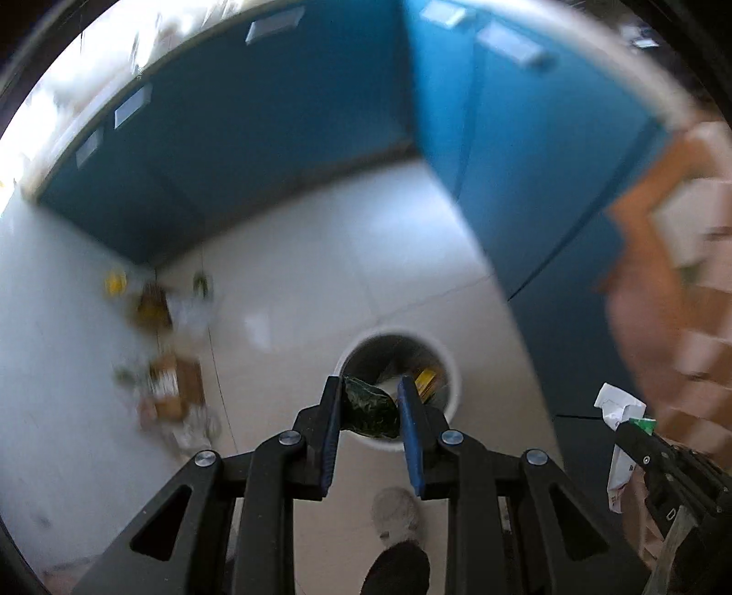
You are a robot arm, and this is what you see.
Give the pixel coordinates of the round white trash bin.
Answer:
(450,366)
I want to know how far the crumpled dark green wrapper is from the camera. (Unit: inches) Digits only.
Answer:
4.6
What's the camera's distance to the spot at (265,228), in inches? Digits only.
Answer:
38.3
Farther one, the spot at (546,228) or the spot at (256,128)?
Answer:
spot at (256,128)
